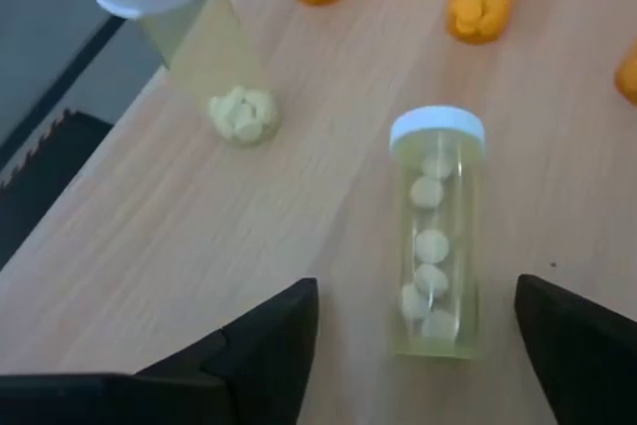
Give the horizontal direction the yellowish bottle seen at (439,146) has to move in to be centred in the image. left
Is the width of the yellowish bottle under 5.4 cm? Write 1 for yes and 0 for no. 1
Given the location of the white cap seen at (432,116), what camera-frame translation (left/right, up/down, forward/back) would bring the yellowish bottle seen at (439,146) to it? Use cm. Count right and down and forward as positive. -0.2, -0.7, -0.5
